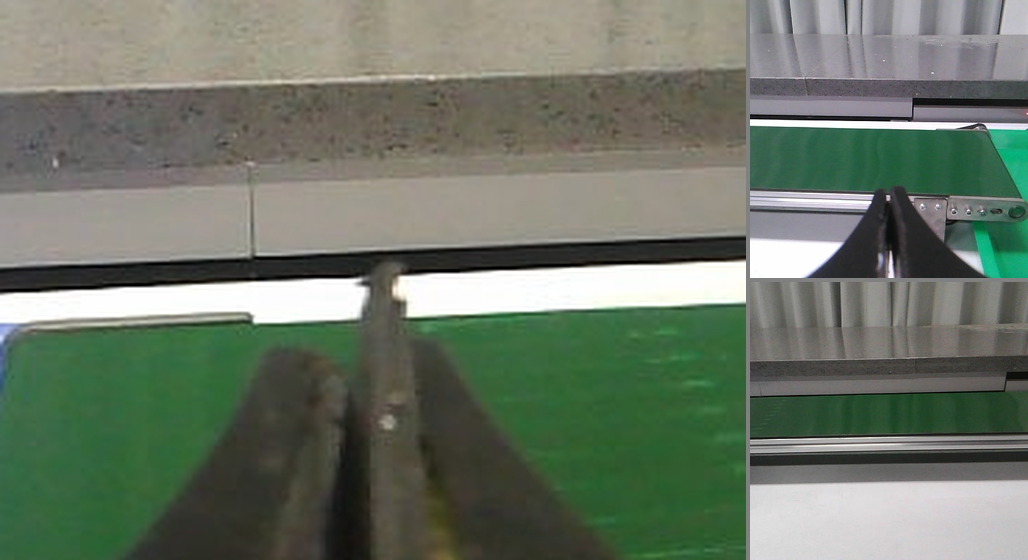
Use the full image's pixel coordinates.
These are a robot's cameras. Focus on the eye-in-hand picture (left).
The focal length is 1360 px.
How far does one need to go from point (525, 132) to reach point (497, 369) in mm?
212

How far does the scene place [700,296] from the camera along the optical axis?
61.7cm

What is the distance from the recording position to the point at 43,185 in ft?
1.96

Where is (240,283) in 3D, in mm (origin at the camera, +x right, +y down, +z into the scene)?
(-61, 1, 635)

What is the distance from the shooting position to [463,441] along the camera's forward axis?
3.71 inches

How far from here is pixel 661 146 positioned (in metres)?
0.61

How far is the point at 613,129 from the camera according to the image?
0.61 metres

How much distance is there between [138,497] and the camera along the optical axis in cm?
36.4

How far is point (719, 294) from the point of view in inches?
24.27

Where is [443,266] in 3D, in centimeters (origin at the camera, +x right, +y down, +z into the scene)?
(3.3, -0.7, 63.9)

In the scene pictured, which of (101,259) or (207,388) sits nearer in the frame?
(207,388)

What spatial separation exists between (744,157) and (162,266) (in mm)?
270

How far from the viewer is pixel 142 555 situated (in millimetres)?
82

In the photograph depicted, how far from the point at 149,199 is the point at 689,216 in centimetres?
24.8

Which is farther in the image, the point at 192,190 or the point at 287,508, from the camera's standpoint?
the point at 192,190

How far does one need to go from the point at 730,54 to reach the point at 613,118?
2.68 inches

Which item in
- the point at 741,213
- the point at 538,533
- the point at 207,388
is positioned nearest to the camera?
the point at 538,533
